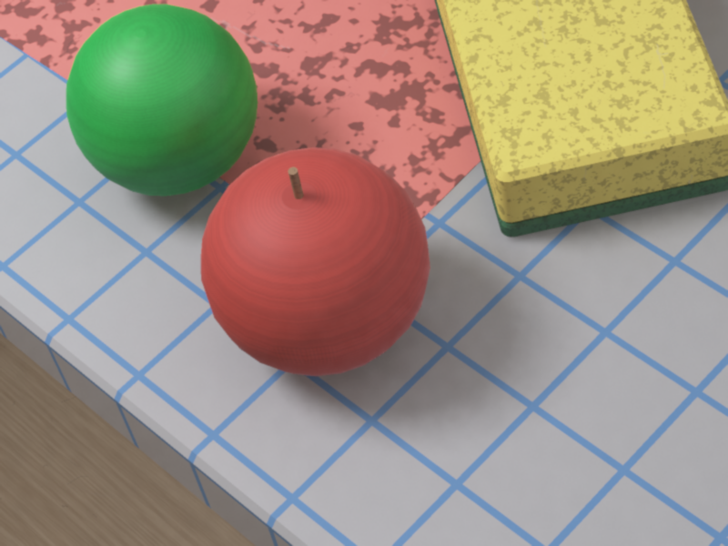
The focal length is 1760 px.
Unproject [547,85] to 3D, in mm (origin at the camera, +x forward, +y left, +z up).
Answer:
(507, -53, 54)

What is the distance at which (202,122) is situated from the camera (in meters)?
0.50

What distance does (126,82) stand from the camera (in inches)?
19.50

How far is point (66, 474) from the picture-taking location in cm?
155.8

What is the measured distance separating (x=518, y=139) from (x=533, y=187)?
0.01 m

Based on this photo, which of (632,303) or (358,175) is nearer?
(358,175)

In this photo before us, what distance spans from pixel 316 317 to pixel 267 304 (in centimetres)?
1.3

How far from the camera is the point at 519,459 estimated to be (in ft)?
1.54

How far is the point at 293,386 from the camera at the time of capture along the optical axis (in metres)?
0.49

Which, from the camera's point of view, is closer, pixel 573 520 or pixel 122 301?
pixel 573 520

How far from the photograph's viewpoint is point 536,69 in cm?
51.1

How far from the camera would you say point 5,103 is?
22.47 inches

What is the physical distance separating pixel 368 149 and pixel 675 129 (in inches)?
3.87

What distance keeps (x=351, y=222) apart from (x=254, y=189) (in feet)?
0.09

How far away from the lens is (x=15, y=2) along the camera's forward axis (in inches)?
23.54

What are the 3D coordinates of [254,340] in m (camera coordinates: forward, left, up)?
(0.462, 0.029, -0.018)

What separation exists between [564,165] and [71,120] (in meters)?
0.14

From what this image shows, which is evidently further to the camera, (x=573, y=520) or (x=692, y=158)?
(x=692, y=158)

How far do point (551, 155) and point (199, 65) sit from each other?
0.10m

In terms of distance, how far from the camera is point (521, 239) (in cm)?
51.2

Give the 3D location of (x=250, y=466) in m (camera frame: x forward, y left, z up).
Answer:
(0.478, 0.031, -0.053)
